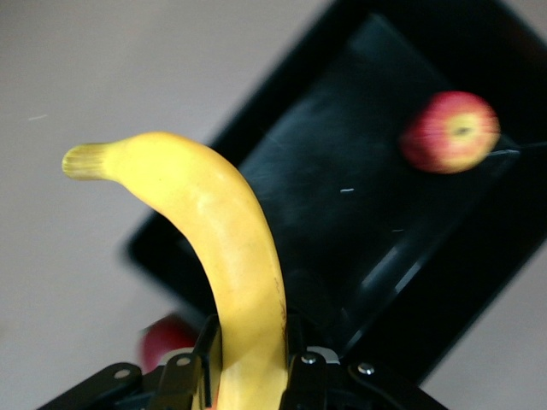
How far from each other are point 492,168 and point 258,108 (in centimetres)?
26.2

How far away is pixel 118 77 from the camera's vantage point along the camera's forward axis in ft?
1.049

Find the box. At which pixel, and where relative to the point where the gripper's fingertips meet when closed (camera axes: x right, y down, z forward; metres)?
[342, 196], offset (0.078, -0.074, 0.175)

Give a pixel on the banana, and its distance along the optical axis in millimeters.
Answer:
(225, 248), 130 millimeters

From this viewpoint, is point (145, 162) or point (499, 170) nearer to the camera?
point (145, 162)

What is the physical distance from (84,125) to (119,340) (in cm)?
21.9

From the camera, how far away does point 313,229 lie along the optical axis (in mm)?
340

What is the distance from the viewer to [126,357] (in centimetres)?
33.9

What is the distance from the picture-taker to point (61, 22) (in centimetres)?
31.3

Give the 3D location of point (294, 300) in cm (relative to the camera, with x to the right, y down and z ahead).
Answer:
(1.9, 9.5, 34.4)

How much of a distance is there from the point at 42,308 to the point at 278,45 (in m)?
0.353

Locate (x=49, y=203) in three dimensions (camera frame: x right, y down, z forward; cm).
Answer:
(-22.3, -0.5, 32.4)

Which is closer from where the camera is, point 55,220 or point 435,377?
point 55,220

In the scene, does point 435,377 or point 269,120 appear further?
point 435,377

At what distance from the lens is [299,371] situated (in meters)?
0.109

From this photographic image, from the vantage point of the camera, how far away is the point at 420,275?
0.339 meters

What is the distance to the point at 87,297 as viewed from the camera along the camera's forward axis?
33.2 cm

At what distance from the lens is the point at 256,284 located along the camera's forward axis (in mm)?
132

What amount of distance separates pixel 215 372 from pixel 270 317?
0.032 metres
